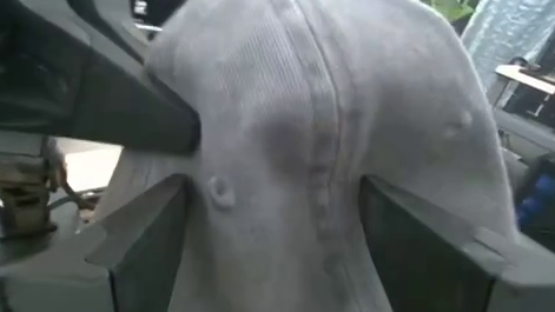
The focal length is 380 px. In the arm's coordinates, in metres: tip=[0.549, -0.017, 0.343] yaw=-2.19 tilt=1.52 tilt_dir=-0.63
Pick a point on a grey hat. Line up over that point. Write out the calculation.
Grey hat: pixel (317, 67)
Spot straight below the gripper: (274, 199)
Error right in the picture ≈ 0.003 m
Error up in the picture ≈ 0.006 m
Picture right, in the arm's axes = (cos(yaw), sin(yaw)) = (cos(-2.19), sin(-2.19)) = (-0.580, -0.814)
Picture up, in the arm's axes = (-sin(yaw), cos(yaw)) = (0.814, -0.580)
Move = error right × picture right + error up × picture up = 0.003 × (-0.580, -0.814) + 0.006 × (0.814, -0.580) = (0.003, -0.006) m
Target = tip + move = (0.549, -0.017) + (0.003, -0.006) = (0.552, -0.023) m
Length of the move = √(0.003² + (-0.006)²) = 0.007 m
Already lined up (within 0.02 m)? 0.007 < 0.02, so yes
